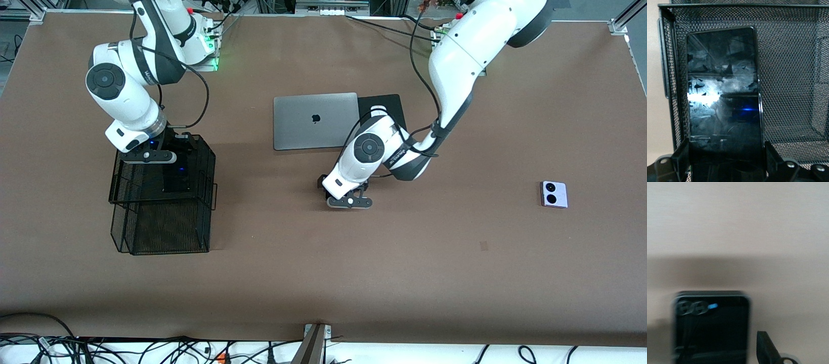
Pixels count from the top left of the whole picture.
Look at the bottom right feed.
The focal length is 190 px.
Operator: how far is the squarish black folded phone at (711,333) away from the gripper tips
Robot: 0.8 centimeters.
